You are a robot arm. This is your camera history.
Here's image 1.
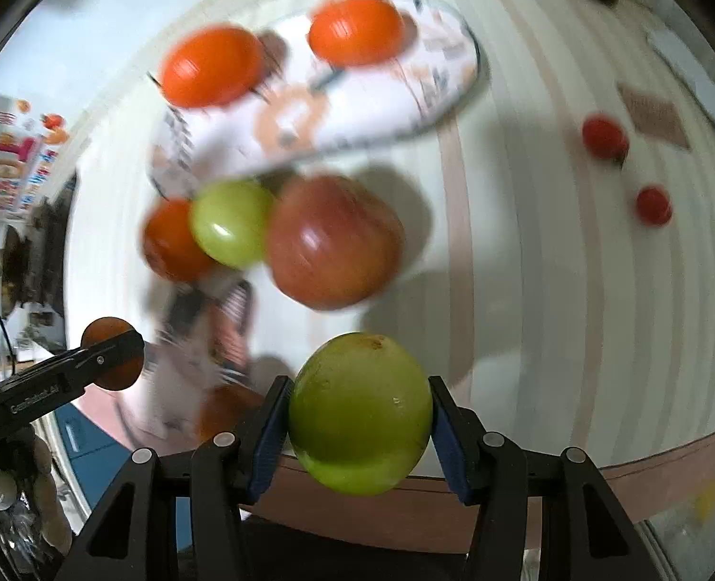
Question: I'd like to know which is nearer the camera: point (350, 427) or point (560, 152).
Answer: point (350, 427)

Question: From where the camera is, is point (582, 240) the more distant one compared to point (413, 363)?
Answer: Yes.

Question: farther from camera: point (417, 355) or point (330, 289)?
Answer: point (417, 355)

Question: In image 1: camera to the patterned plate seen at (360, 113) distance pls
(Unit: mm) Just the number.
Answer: 158

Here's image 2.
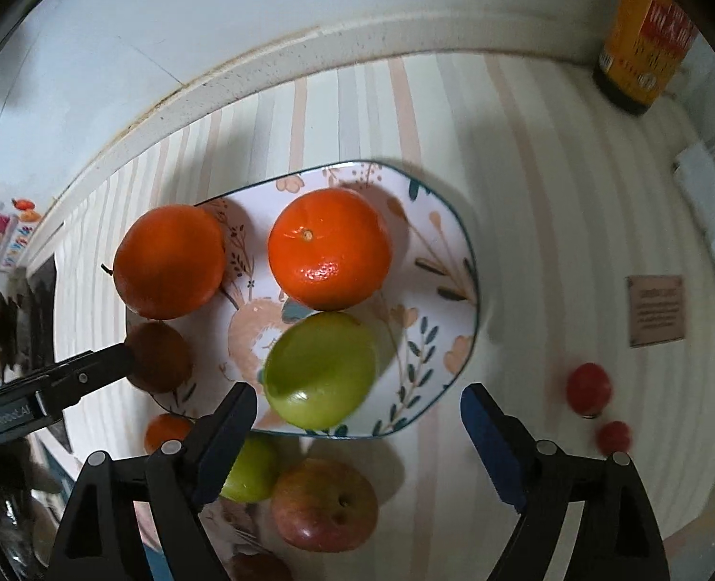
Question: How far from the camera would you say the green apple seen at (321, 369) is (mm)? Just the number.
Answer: 123

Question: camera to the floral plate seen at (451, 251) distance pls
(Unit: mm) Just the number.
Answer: 145

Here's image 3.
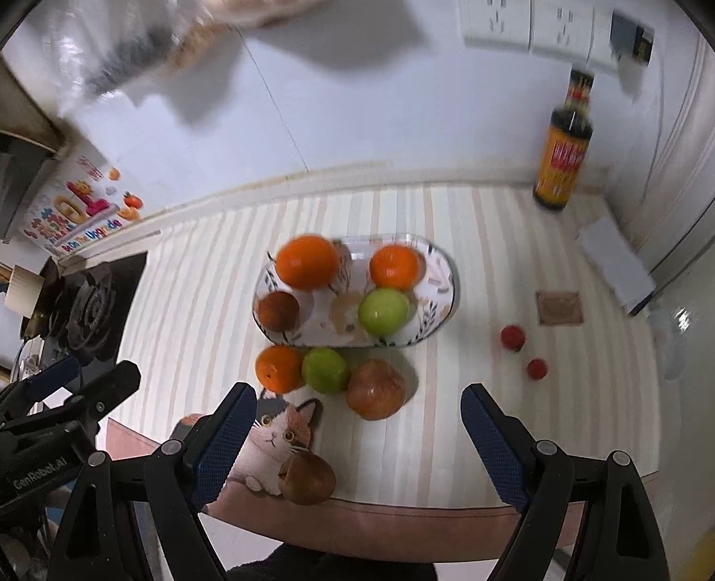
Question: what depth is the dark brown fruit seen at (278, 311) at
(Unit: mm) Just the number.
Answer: 355

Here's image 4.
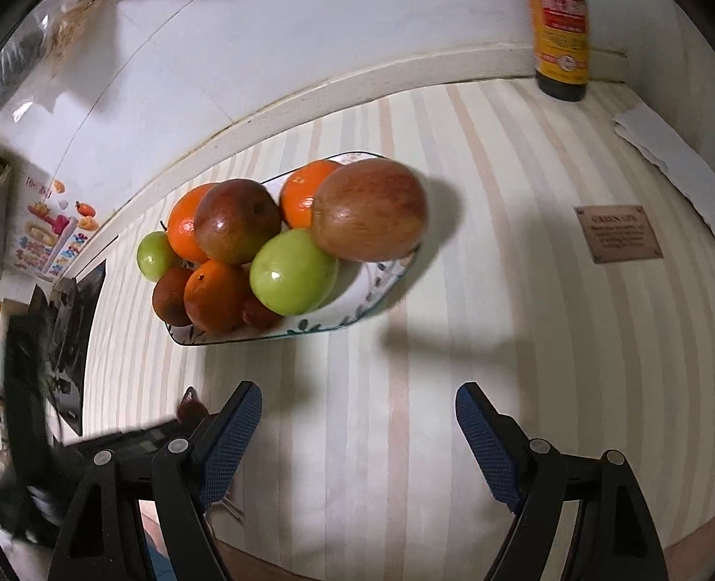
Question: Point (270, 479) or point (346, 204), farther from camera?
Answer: point (270, 479)

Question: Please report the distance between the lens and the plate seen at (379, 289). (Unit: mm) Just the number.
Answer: 183

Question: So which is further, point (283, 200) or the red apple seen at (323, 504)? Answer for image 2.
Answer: point (283, 200)

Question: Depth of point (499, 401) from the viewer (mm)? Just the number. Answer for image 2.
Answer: 151

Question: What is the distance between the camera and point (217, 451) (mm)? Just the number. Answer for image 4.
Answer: 68

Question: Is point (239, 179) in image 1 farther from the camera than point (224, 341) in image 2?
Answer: No.

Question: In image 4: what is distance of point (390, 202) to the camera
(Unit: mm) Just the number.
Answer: 140

